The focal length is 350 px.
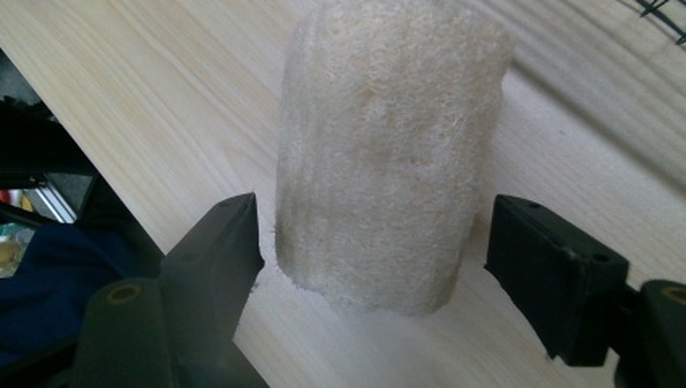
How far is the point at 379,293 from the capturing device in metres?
0.09

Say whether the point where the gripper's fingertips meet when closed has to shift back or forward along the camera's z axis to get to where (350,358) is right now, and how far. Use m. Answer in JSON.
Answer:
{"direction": "forward", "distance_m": 0.046}

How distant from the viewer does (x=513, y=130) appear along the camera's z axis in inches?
5.01

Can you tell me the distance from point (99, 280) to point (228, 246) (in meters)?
0.24

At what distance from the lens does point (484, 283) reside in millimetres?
135

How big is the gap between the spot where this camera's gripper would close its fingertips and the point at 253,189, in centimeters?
7.7

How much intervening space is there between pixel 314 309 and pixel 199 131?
105 mm

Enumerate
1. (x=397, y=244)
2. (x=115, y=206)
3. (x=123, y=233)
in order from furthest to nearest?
(x=115, y=206)
(x=123, y=233)
(x=397, y=244)

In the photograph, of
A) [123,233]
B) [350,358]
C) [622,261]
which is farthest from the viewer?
[123,233]

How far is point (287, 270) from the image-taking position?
0.336 feet

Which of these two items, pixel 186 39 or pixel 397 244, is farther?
pixel 186 39

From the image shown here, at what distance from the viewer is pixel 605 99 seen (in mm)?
116

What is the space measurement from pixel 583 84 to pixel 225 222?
0.12 meters

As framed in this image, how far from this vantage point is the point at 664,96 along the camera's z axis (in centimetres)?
11.1

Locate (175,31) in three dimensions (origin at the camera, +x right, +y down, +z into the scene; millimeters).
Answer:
(-85, -83, 178)

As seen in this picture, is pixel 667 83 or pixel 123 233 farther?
pixel 123 233

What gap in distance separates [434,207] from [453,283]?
0.03 meters

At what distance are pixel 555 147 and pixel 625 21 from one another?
0.04 m

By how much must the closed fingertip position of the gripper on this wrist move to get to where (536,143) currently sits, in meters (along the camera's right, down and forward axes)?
(0.060, -0.025, 0.012)

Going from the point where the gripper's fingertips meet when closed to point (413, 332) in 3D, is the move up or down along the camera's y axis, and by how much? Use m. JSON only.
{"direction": "down", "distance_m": 0.052}

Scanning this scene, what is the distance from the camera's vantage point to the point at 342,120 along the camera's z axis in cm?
8.6

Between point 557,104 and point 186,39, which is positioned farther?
point 186,39

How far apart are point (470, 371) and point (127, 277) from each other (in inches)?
9.61

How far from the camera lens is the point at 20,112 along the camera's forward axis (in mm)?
362

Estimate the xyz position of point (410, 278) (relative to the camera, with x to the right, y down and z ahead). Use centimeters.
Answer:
(1.8, 2.2, 9.2)

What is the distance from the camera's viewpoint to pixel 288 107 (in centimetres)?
9.6

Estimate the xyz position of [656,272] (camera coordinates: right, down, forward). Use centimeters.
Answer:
(10.4, 2.6, 11.6)
